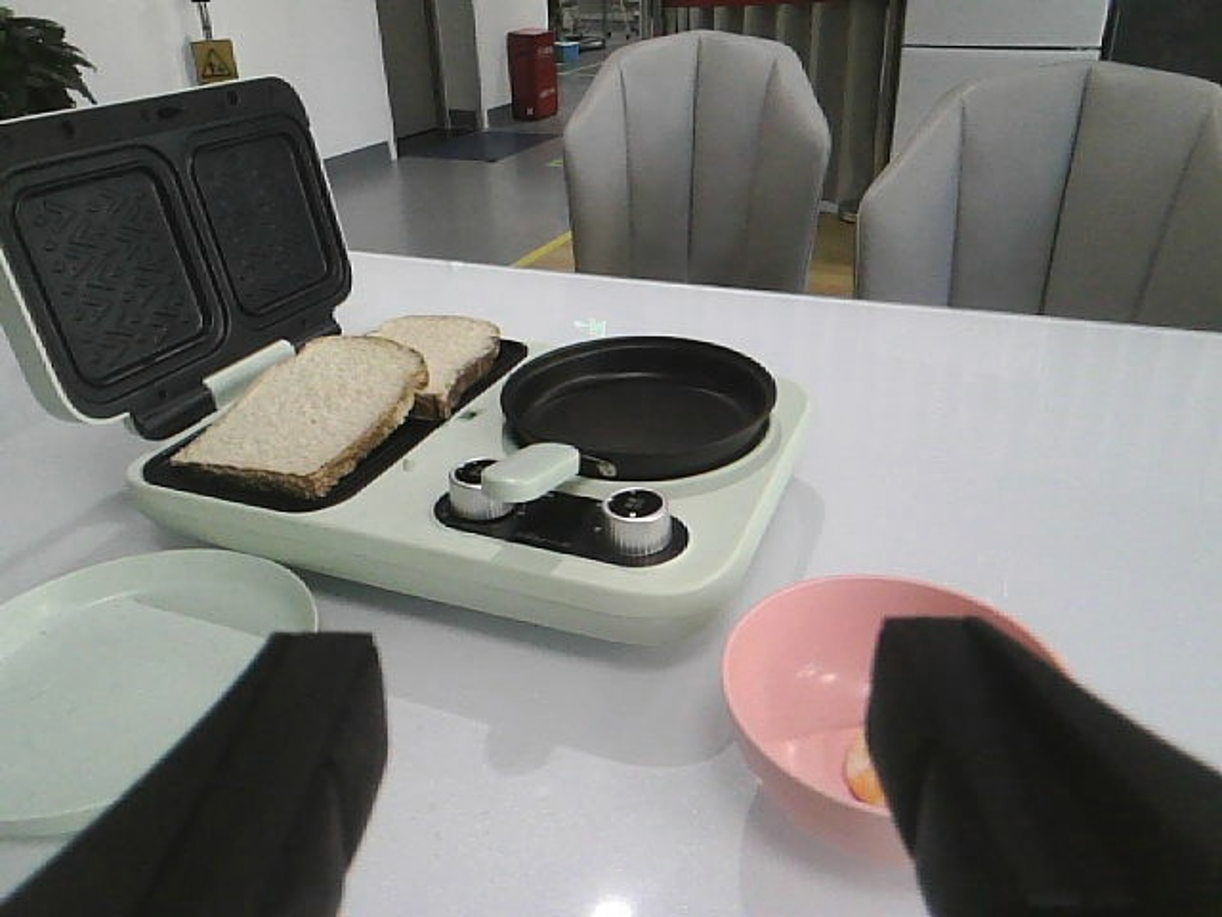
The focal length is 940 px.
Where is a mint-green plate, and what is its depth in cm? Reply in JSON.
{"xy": [125, 648], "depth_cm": 47.8}
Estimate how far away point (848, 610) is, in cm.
41.2
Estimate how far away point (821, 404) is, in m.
0.708
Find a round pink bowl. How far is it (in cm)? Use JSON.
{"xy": [799, 650], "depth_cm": 40.7}
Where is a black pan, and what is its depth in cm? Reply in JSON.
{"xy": [652, 409], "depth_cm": 58.3}
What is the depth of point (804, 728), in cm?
40.2
